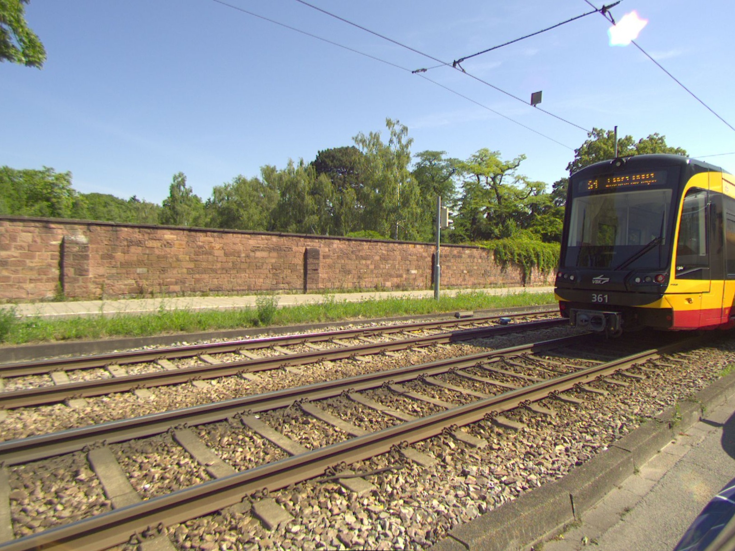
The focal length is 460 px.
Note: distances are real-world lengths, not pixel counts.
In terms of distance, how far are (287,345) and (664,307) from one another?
21.7ft

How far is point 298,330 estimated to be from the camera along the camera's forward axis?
9.38 m

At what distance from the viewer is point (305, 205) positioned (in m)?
47.8

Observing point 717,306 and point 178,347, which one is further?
point 717,306

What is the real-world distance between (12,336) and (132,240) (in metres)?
6.53

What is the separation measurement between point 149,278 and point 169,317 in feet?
18.1

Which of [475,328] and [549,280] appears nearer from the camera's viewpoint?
[549,280]

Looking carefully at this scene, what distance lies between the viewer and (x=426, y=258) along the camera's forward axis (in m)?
20.6

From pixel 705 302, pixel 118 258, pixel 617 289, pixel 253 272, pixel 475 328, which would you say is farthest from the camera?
pixel 253 272

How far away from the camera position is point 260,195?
218ft

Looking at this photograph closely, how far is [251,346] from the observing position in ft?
25.7

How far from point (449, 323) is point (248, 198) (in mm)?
56132

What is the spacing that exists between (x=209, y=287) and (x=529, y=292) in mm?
9833

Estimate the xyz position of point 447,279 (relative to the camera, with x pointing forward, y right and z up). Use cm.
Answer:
(2160, 376, -18)

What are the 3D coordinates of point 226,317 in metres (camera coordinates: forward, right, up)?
(9.08, -2.82, -0.81)

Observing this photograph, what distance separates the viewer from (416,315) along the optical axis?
1166 centimetres

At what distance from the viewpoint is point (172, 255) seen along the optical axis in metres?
13.4

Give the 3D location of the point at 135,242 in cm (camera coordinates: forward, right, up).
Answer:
(1277, -653, 90)

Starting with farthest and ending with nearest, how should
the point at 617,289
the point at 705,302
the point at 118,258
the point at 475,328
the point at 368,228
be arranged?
1. the point at 368,228
2. the point at 118,258
3. the point at 475,328
4. the point at 705,302
5. the point at 617,289

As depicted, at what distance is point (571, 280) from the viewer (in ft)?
24.9

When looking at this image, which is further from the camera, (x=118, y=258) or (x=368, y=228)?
(x=368, y=228)

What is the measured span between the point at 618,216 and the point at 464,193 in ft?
156

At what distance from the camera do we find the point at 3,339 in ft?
21.3
